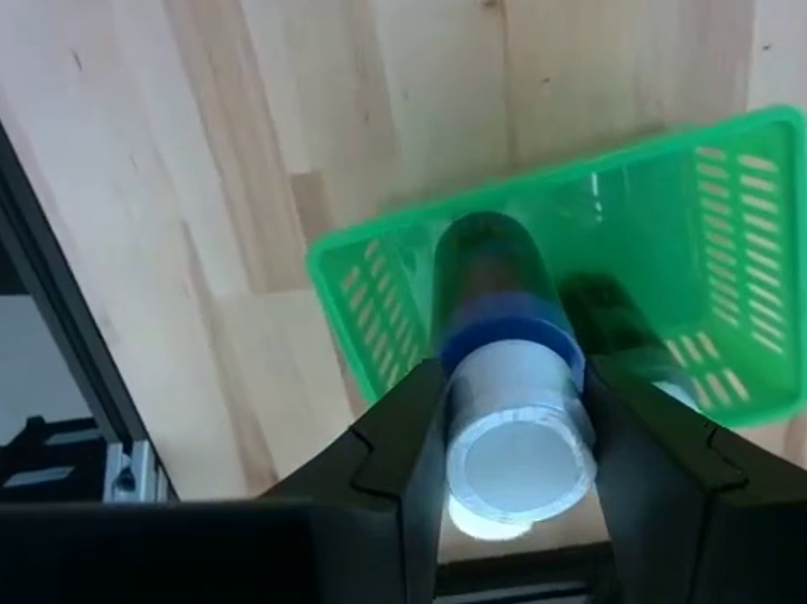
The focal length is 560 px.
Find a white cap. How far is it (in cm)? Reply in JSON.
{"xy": [520, 460], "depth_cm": 9.2}
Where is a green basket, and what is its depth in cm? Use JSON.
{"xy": [675, 213], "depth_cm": 22.5}
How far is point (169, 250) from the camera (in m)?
0.223
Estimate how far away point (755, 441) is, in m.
0.279
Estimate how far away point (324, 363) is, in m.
0.248
